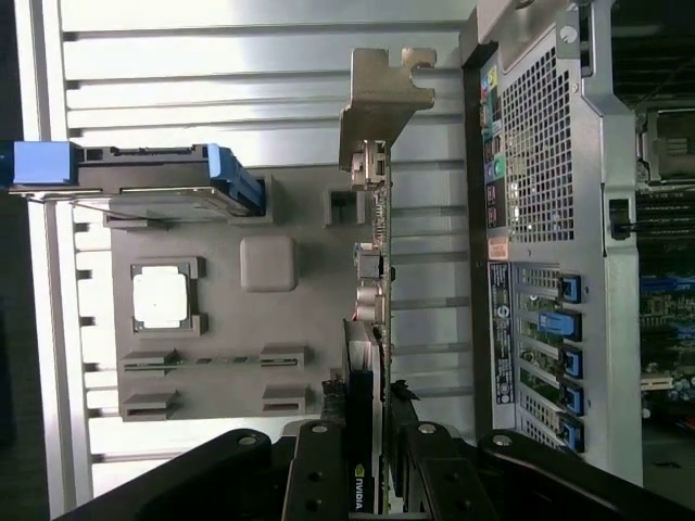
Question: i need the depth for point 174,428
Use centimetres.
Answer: 36.8

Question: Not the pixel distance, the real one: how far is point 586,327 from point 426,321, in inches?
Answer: 6.4

